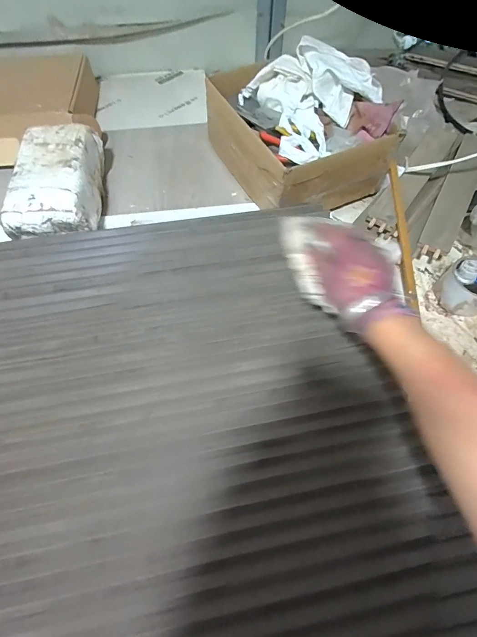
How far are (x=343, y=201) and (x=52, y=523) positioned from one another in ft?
2.171

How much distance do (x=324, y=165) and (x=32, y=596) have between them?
25.44 inches

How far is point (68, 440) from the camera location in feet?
1.213

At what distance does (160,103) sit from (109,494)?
87.0 centimetres

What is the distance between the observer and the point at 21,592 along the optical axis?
302 mm

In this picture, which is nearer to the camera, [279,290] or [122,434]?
[122,434]

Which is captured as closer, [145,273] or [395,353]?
[395,353]

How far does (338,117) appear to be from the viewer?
61.3 cm

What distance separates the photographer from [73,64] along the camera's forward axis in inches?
31.85

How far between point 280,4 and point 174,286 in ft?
2.667

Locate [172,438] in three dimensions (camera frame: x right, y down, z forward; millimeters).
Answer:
(-75, 136, 371)

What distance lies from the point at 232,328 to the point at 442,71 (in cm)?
86.9

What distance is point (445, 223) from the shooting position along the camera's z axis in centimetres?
57.3

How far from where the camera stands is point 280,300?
1.534 ft

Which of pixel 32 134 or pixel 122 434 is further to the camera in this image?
pixel 32 134

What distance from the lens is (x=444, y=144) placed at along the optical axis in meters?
0.672

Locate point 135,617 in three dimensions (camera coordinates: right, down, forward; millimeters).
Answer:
(-93, 271, 296)

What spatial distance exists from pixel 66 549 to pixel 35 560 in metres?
0.029

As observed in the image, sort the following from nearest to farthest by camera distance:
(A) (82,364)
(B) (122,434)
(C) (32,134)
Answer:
(B) (122,434), (A) (82,364), (C) (32,134)

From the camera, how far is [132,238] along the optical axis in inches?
20.73

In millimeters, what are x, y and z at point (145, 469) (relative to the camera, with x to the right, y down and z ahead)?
(-101, 164, 354)

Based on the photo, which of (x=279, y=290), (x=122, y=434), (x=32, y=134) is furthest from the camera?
(x=32, y=134)

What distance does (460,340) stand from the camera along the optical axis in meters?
0.523
